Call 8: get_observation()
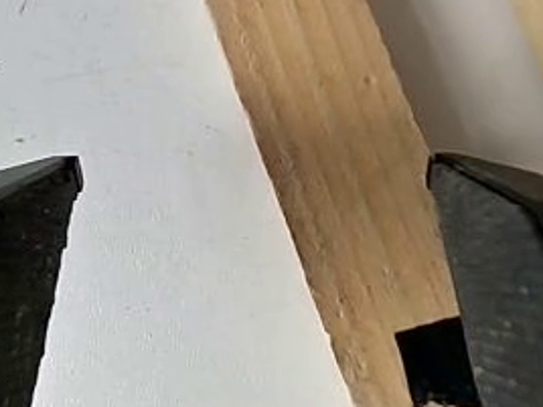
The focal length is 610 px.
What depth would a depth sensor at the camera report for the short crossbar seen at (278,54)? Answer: 11.3cm
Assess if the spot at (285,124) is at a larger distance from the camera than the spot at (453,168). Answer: Yes
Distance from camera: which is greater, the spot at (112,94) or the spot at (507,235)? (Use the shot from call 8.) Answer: The spot at (112,94)
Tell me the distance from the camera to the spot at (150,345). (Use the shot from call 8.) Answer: 12.6cm
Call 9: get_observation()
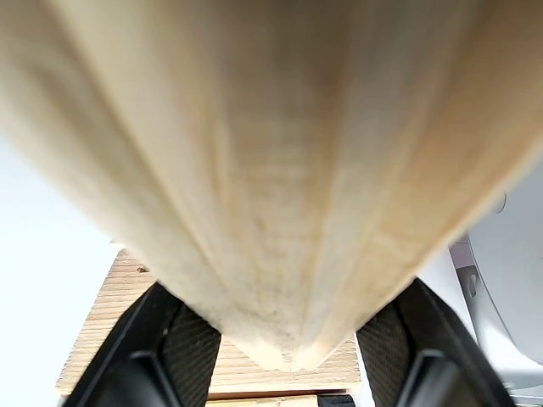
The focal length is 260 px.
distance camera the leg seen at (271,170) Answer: 5.1cm
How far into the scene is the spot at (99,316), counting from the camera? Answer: 19.1cm
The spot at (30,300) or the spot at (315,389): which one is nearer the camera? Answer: The spot at (315,389)
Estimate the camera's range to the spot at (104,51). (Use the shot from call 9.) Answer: 5.2cm
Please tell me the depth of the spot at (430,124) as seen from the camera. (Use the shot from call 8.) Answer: 12.4cm
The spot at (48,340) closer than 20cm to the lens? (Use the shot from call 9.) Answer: No
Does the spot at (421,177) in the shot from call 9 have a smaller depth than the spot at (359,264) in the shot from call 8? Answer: Yes
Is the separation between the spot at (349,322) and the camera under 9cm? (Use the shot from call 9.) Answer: Yes
